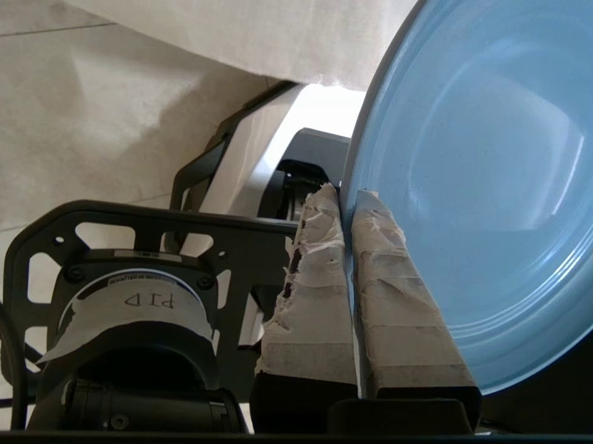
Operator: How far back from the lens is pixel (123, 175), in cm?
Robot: Looks like 83.1cm.
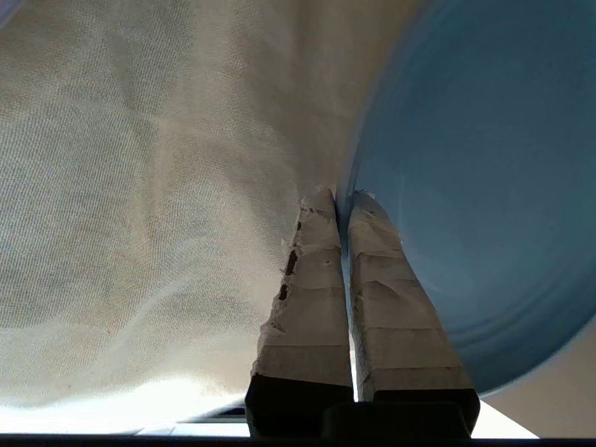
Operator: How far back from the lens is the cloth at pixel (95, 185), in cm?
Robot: Looks like 13.4cm.
